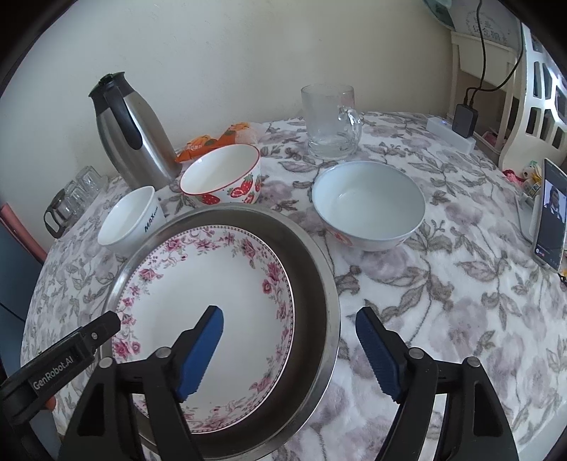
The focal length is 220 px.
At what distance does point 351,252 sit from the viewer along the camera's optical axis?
0.223 meters

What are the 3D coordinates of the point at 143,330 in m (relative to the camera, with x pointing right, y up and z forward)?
(-0.143, -0.080, 0.172)

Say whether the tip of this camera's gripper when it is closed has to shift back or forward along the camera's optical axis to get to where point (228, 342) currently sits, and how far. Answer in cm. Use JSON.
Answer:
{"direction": "forward", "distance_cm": 3.6}

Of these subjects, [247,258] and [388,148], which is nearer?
[247,258]

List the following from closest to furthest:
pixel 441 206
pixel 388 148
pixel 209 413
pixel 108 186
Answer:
pixel 209 413 → pixel 441 206 → pixel 388 148 → pixel 108 186

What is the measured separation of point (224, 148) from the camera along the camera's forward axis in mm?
295

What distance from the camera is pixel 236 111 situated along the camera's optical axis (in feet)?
1.537

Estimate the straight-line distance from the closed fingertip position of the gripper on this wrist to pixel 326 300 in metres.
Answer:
0.025

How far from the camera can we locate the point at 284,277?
153mm

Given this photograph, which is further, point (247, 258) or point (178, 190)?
point (178, 190)

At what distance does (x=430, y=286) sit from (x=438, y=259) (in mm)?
37

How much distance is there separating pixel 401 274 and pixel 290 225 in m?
0.122

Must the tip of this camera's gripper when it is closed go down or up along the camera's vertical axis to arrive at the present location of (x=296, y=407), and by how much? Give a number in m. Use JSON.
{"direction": "down", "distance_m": 0.052}

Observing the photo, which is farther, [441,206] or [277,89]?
[277,89]

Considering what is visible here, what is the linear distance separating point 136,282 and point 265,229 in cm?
14.8

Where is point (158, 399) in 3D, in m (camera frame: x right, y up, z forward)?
(-0.040, -0.047, 0.047)

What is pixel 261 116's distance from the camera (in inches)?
19.14

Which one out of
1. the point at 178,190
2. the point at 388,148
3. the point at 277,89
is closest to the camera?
the point at 388,148

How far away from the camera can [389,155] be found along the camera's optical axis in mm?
312

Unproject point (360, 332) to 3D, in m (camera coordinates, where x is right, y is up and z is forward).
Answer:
(0.037, -0.041, 0.100)

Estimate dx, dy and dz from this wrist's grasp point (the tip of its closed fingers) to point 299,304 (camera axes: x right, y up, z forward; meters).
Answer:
(0.007, 0.000, 0.012)

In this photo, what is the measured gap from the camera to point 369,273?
0.206 m

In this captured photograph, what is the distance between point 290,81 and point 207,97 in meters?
0.211

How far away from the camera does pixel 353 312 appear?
187 mm

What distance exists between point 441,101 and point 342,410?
0.749 metres

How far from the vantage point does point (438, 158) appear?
29.6cm

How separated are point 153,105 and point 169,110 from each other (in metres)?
0.054
